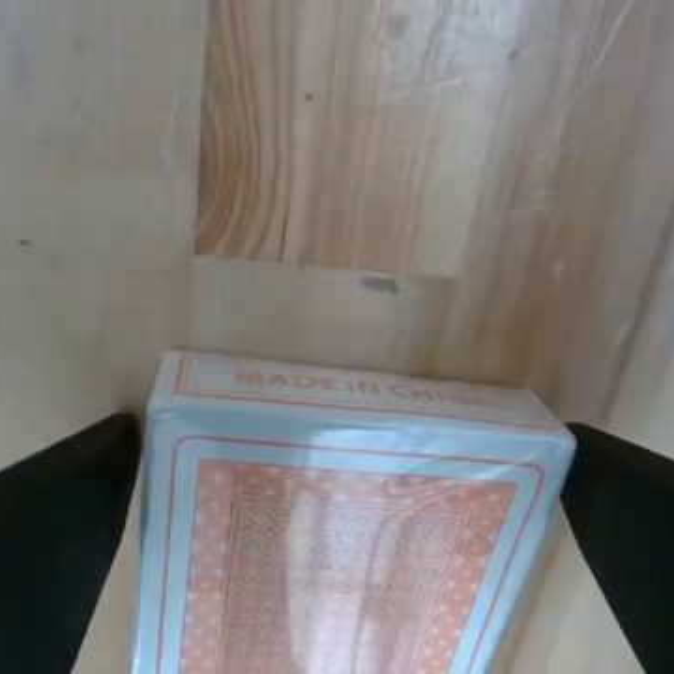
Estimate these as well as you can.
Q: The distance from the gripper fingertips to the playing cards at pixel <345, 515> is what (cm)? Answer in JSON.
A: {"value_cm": 1.4}
